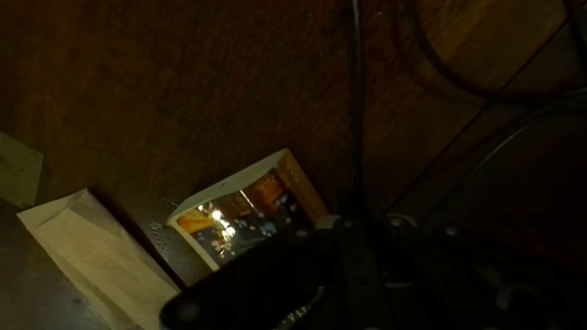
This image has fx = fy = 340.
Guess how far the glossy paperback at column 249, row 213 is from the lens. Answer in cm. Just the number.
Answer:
23.5
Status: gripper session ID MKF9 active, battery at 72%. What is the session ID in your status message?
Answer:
The session ID is MKF9.
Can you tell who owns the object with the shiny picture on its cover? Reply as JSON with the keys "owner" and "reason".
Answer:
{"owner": null, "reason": "I can't tell who owns it from a photo."}
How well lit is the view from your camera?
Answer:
The view is very dim, with most of the surface in deep shadow.
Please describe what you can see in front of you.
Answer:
I see a dark brown wooden surface in dim light, with a thick book-like object with a glossy picture cover and a pale, flat paper-like item on it. Dark cables run across the upper part of the view, and a black gripper reaches in from the bottom.
